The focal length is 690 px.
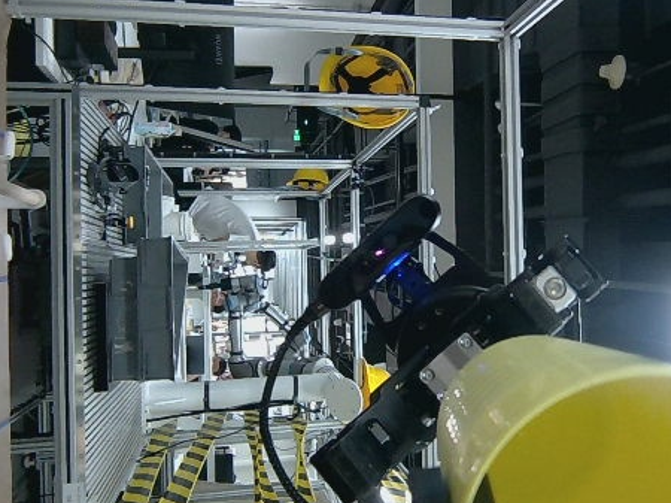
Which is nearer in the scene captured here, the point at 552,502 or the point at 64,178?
the point at 552,502

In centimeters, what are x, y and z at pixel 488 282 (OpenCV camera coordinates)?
(9.7, 2.0, 43.4)

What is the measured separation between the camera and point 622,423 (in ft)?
0.602

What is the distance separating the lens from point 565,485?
195mm

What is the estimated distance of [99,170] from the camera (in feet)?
6.587

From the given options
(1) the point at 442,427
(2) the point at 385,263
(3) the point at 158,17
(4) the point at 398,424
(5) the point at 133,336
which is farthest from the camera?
(5) the point at 133,336

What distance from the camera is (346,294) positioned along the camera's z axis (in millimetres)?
404

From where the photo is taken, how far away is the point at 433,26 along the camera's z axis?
1355 millimetres

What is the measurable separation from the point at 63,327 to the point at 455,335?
5.430 ft

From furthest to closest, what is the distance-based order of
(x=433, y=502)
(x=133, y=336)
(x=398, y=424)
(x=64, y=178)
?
(x=133, y=336) → (x=64, y=178) → (x=398, y=424) → (x=433, y=502)

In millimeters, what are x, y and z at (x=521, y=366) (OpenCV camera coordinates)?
(44, 27, 161)

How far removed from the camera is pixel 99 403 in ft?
6.709

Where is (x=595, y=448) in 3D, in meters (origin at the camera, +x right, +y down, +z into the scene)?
(0.074, 0.056, 0.191)

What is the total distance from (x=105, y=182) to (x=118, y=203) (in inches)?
7.32

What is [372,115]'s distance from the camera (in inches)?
82.75

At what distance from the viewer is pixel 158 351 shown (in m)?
1.978

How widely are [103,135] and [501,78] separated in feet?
4.231

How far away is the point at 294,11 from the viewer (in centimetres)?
130.7

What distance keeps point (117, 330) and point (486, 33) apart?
1.268 metres

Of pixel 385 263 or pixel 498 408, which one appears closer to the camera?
pixel 498 408

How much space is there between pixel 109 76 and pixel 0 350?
155.6 cm

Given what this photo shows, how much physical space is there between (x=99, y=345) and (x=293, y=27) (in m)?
1.107

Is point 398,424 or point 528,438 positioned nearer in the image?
point 528,438
